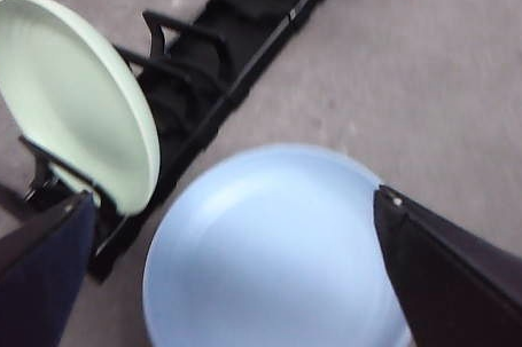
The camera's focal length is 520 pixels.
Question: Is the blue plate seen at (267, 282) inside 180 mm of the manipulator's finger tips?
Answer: no

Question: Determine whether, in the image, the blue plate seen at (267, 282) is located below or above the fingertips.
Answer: below

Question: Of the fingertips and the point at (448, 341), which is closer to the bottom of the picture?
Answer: the point at (448, 341)

